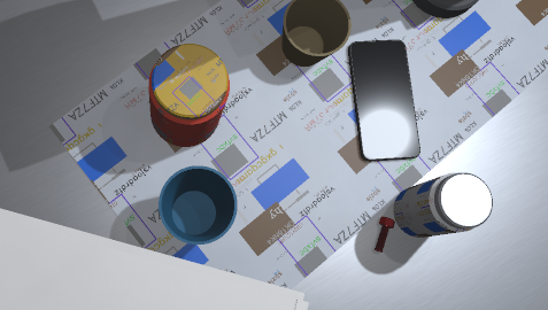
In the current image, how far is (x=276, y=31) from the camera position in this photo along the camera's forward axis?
0.867m

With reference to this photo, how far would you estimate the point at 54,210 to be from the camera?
789mm

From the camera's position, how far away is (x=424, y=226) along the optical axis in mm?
775

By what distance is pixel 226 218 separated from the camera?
0.745 metres

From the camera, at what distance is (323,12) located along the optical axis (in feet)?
2.725

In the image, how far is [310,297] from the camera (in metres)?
0.820

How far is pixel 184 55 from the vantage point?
26.99 inches

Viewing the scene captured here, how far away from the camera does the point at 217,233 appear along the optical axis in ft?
2.401

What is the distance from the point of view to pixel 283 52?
863mm
